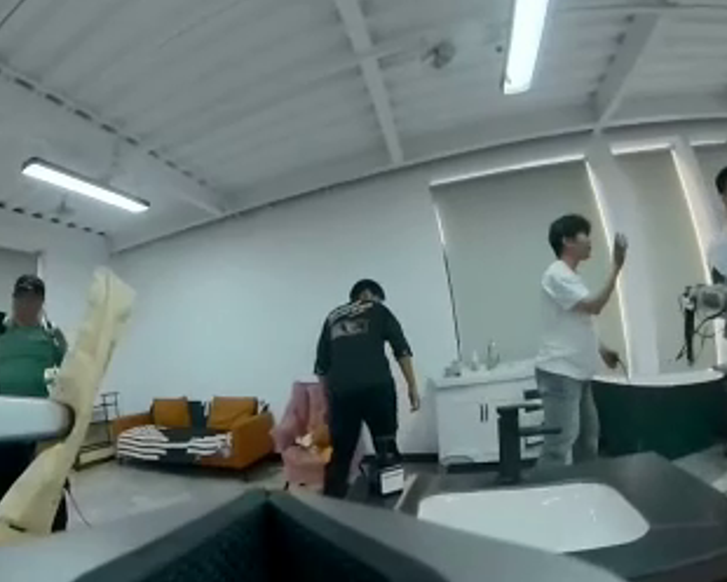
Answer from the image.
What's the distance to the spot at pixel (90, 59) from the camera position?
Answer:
The spot at pixel (90, 59) sits about 4.8 feet away.
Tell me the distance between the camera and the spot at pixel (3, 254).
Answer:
8.5 feet.
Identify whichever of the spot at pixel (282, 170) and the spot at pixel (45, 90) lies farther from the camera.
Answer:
The spot at pixel (282, 170), I'd say.
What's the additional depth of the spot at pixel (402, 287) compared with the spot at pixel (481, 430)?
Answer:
It's 2.7 feet deeper.
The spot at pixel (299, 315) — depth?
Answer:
11.6 feet, roughly.
